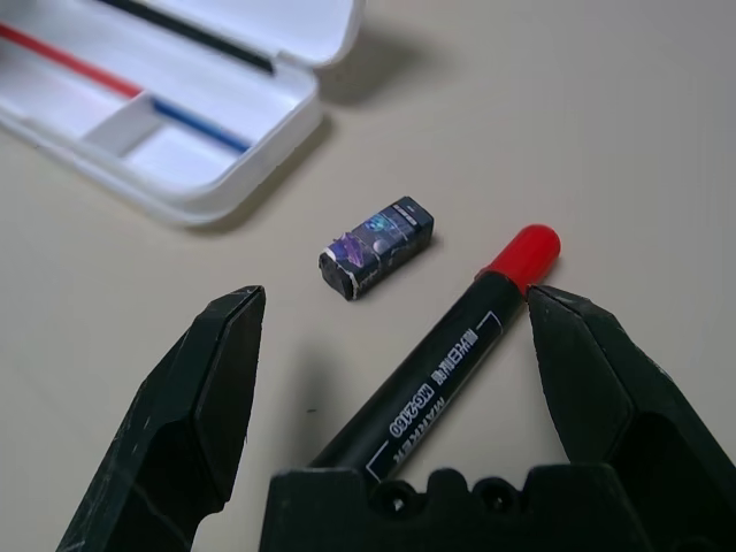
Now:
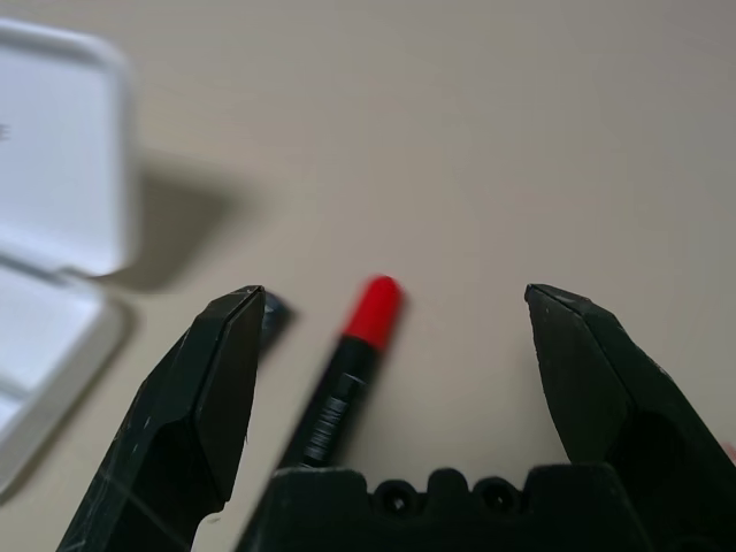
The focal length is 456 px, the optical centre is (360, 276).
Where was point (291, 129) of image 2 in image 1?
[467, 54]
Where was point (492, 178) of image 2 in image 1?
[686, 154]
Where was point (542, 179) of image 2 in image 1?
out of view
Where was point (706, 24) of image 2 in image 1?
out of view
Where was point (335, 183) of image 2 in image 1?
[504, 119]
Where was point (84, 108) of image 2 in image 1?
out of view
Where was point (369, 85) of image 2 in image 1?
[561, 27]
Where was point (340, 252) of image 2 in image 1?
[497, 189]
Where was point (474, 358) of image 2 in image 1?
hidden
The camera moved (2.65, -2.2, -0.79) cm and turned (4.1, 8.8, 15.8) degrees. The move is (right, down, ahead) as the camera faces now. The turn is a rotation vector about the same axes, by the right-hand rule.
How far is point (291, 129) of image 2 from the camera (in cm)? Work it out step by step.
Match in image 1: (467, 54)
Lens distortion: small
With the camera's turn undone = (467, 54) rotated by (-4.1, -8.8, -15.8) degrees = (337, 85)
Shift in x = 337 - 291 = 46 px
Pixels from centre = 337 - 360 = -23 px
Depth = (focal length × move right - pixels from centre × move ahead) / shift = (456 × 2.65 - (-23) × (-0.79)) / 46 = (1208.4 - 18.17) / 46 = 1190.23 / 46 = 25.9 cm
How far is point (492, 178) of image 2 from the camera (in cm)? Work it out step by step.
Match in image 1: (686, 154)
Lens distortion: small
With the camera's turn undone = (686, 154) rotated by (-4.1, -8.8, -15.8) degrees = (550, 131)
Shift in x = 550 - 492 = 58 px
Pixels from centre = 550 - 360 = 190 px
Depth = (focal length × move right - pixels from centre × move ahead) / shift = (456 × 2.65 - 190 × (-0.79)) / 58 = (1208.4 - (-150.1)) / 58 = 1358.5 / 58 = 23.4 cm
